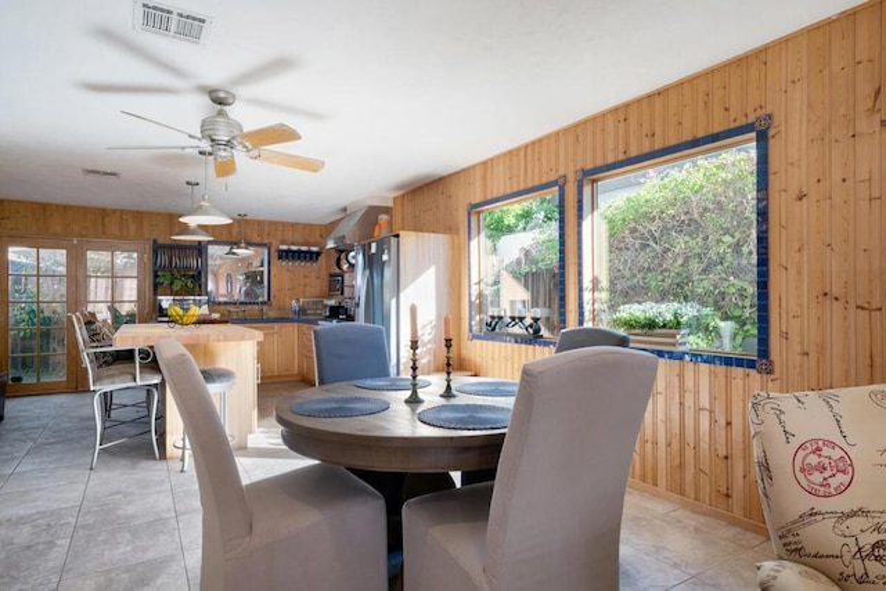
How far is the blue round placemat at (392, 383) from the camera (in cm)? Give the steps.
Edge pixels: (354, 383), (431, 384)
Real span ~ 38.6 cm
Span in the image = sqrt((431 - 354)**2 + (384 - 383)**2) = 77 px
Focal length ~ 490 px
Distance from the camera = focal length * real span / span in the image = 490 * 38.6 / 77 = 245.6 cm
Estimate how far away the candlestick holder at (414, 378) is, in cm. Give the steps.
Edge pixels: (414, 338), (414, 404)
Real span ~ 28.0 cm
Span in the image = 404 - 338 = 66 px
Distance from the camera = focal length * real span / span in the image = 490 * 28.0 / 66 = 207.9 cm
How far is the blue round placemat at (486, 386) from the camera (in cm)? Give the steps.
Edge pixels: (456, 386), (517, 389)
Real span ~ 29.2 cm
Span in the image = sqrt((517 - 456)**2 + (389 - 386)**2) = 61 px
Distance from the camera = focal length * real span / span in the image = 490 * 29.2 / 61 = 234.6 cm
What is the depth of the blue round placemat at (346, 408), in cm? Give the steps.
Edge pixels: (290, 409), (390, 404)
Real span ~ 40.0 cm
Span in the image = sqrt((390 - 290)**2 + (409 - 404)**2) = 100 px
Distance from the camera = focal length * real span / span in the image = 490 * 40.0 / 100 = 196.0 cm
